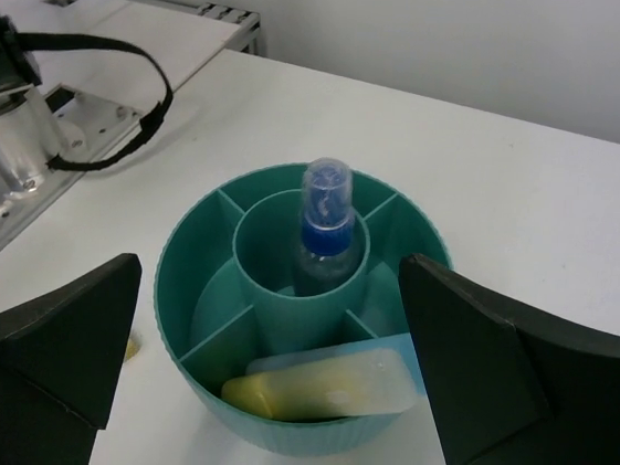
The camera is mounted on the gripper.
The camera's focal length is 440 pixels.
- Approach-axis distance from fingertips to the organiser seen at (180, 255), please. Report lengths in cm.
= 5.7
- fingertips—the yellow stick seen at (324, 388) distance? Report lengths in cm.
= 6.3
- Is the organiser seen at (180, 255) on the gripper's line, within 4 cm? Yes or no?
= no
